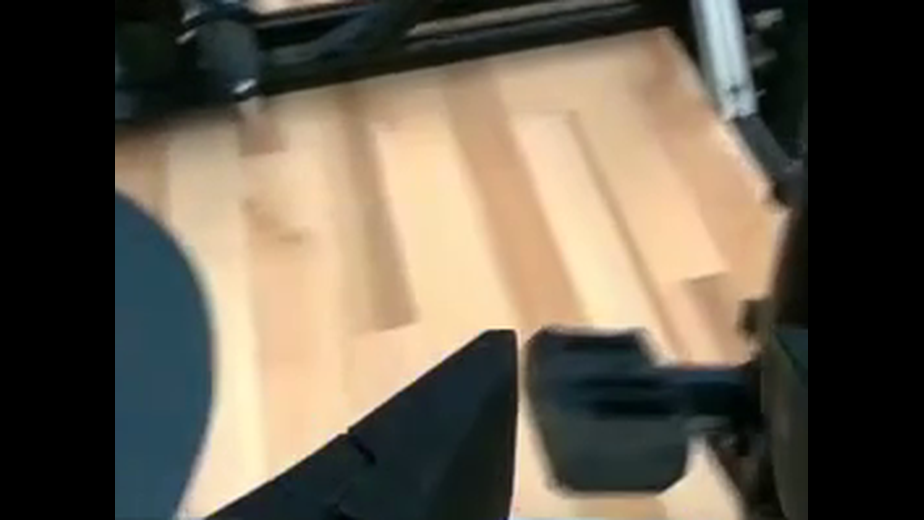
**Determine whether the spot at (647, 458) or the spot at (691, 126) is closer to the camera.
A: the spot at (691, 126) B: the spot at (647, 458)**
B: the spot at (647, 458)

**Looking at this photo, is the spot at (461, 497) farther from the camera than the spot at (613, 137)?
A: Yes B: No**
B: No

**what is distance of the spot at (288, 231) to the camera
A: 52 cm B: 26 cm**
A: 52 cm

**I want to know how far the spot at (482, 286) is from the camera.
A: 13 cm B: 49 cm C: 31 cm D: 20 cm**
B: 49 cm

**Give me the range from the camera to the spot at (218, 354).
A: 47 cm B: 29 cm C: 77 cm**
A: 47 cm

